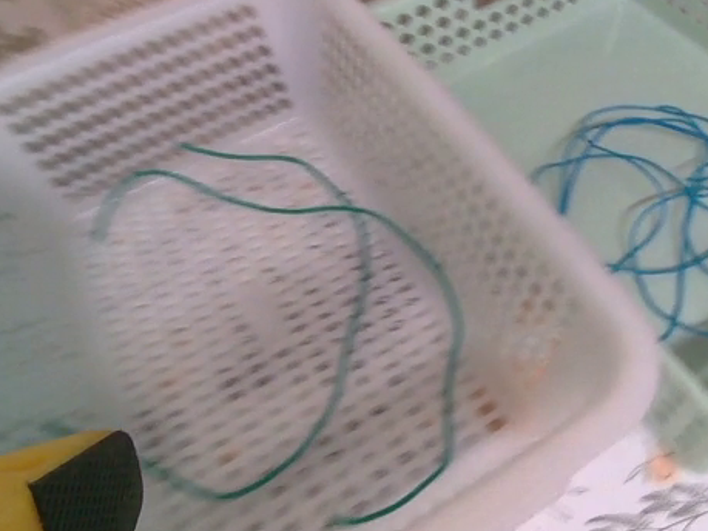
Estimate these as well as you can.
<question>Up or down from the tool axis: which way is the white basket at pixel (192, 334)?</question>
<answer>Move the gripper down.</answer>
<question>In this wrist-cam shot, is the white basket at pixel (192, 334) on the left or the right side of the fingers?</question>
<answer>Should be left.</answer>
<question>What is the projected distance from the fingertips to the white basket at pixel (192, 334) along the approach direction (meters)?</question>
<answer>0.222 m.</answer>
